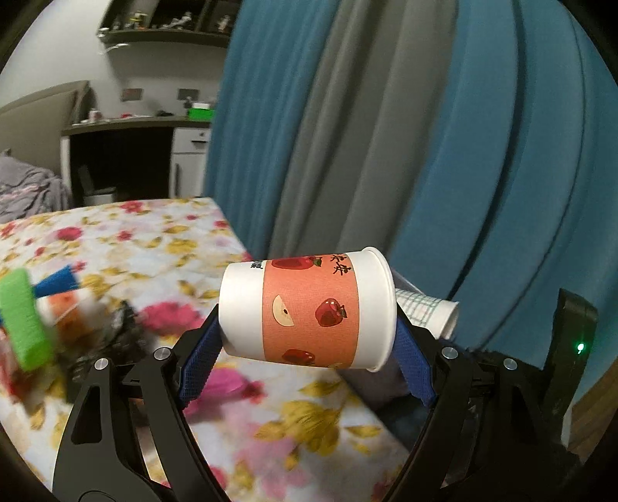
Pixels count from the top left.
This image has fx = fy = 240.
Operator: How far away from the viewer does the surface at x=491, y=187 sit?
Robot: 0.270 metres
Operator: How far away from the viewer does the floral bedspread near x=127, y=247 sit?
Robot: 0.338 metres
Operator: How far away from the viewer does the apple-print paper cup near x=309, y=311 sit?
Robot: 0.099 metres
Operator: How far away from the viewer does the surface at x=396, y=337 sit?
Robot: 0.096 metres
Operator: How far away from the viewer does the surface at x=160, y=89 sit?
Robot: 1.183 metres
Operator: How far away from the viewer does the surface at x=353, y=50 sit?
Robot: 0.331 metres
